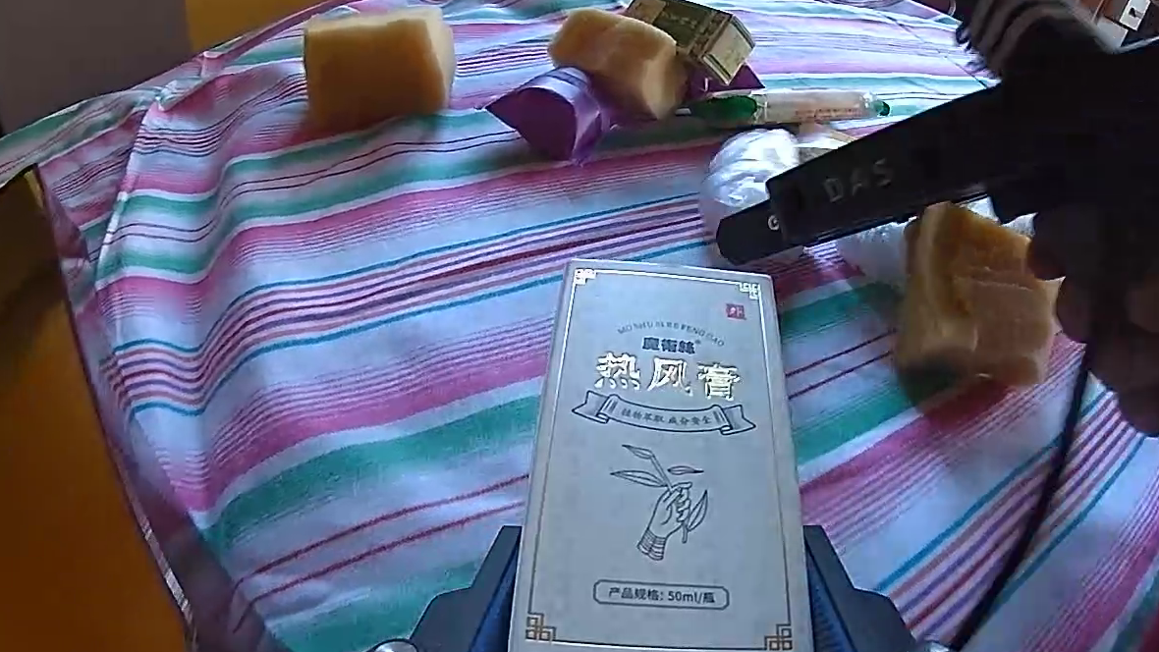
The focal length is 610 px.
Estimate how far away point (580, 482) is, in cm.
10.7
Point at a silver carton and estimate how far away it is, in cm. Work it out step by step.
Location: (664, 440)
Opposite edges: (530, 478), (799, 499)
Size in the image = sqrt((799 - 530)^2 + (499 - 478)^2) = 270 px
True size ≈ 4.9 cm
Depth = focal length * true size / size in the image = 610 * 4.9 / 270 = 11.1 cm
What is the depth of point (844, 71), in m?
0.40
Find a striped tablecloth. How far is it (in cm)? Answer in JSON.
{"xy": [330, 381], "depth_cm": 17.0}
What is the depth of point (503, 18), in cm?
35.6
